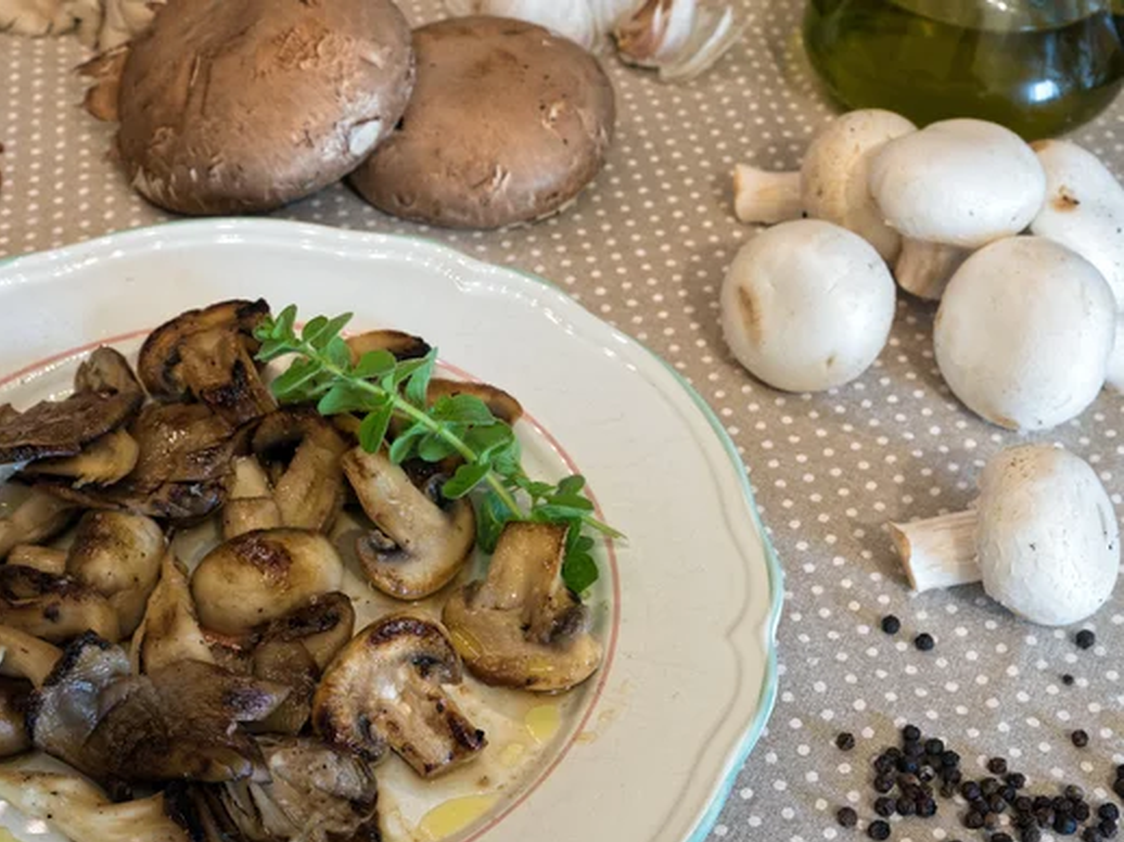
(1) Camera-to-cooked mushroom slice near (148, 717) range in centimetres?
Solution: 45.8
(2) I'd like to know which is nearer the camera: the brown portobello mushroom cap near (493, 126) or the white button mushroom near (1025, 539).
Solution: white button mushroom
(3) What is the distance between the camera and the mushroom stem near (938, 550) in centimetres?
Solution: 54.6
(4) Work out which of the point at (235, 272) and the green herb sprig is closer to the camera.
Solution: green herb sprig
(5) depth of the point at (1016, 111)
Report lengths in centimetres.
Solution: 64.0
(6) If you measured straight from the white button mushroom near (1025, 539) to the mushroom stem near (938, 550) with a ruler, what would you get in centimetres?
Solution: 2.7
(7) What's the depth of the point at (764, 461) in this frame in centimetres?
Solution: 58.4
(8) What's the distance from my viewpoint to the point at (888, 413) in centimetres?
Solution: 60.0
